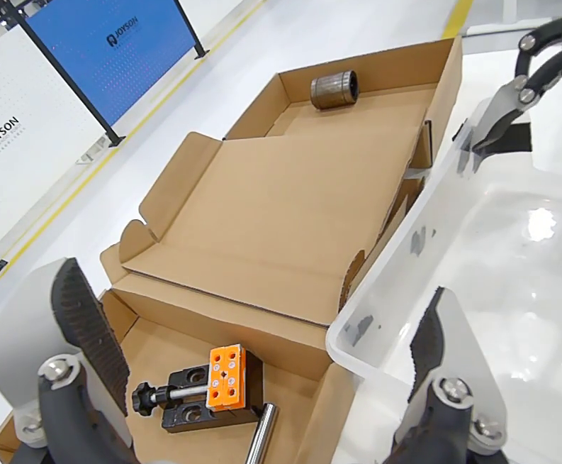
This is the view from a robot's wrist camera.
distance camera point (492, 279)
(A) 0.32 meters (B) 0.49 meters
A
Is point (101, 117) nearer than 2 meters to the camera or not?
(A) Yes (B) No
B
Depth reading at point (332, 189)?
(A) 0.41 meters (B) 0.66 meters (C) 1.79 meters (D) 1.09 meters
A
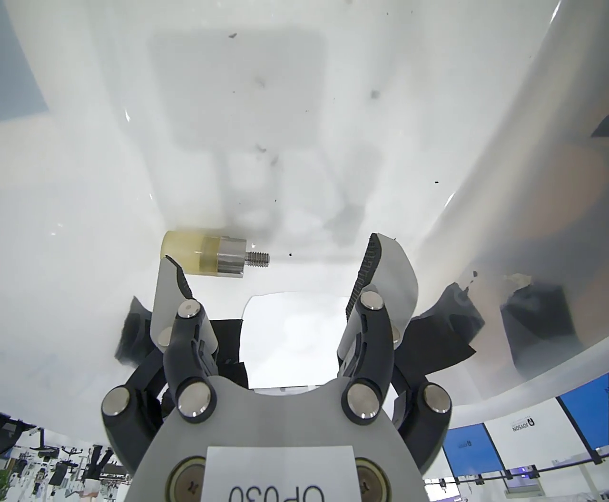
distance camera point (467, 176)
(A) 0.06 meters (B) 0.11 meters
B
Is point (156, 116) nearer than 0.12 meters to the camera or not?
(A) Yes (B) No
A
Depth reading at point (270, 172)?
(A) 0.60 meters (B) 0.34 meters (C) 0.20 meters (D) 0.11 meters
D
